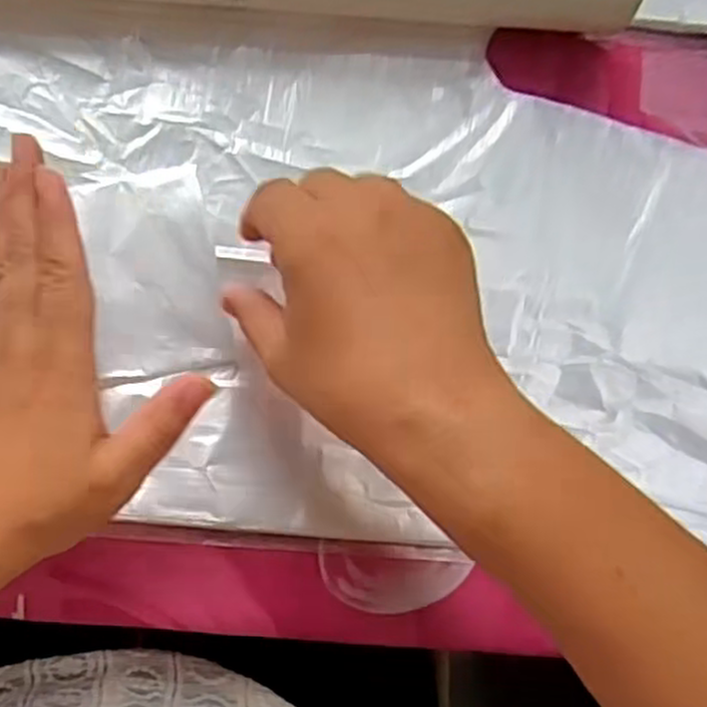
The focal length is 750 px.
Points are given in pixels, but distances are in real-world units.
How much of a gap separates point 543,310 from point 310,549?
15.5 cm

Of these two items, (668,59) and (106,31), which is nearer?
(106,31)

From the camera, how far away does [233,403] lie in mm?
332

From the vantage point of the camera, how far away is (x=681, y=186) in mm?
395

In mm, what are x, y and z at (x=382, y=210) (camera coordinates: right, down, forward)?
(7, -45, 263)

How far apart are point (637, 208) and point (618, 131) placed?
0.117 ft

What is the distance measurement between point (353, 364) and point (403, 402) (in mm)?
20

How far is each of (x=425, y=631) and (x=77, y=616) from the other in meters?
0.164

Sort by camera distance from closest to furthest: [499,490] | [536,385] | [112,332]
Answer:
[499,490] → [112,332] → [536,385]

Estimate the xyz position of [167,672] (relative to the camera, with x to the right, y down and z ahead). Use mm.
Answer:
(-95, 164, 359)

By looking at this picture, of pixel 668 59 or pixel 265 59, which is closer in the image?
pixel 265 59

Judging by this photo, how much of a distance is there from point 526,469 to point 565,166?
0.622 ft

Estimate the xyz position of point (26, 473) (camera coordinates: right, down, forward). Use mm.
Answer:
(-116, 42, 250)

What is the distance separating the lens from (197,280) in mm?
333

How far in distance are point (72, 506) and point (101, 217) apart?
0.429 ft

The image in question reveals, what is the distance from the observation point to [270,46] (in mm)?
352

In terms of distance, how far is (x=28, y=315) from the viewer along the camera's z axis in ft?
0.870

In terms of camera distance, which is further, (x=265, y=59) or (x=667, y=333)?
(x=667, y=333)

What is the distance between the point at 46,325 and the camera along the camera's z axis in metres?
0.265

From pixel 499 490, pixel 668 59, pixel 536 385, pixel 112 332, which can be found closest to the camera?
pixel 499 490

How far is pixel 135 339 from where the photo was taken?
32.3 cm

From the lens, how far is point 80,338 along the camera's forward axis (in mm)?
269

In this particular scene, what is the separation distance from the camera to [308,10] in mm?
356
